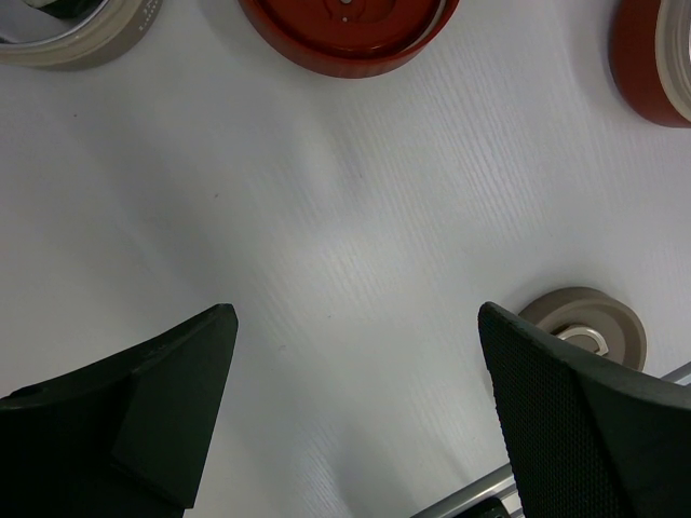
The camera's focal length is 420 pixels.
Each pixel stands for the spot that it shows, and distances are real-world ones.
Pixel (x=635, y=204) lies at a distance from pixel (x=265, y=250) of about 260 mm.
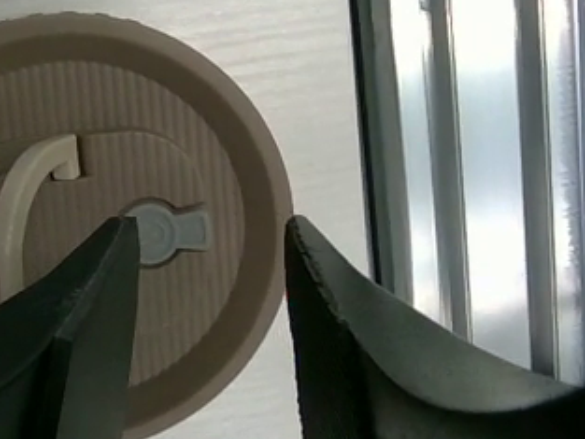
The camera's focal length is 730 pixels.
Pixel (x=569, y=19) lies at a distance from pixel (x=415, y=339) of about 169 mm.
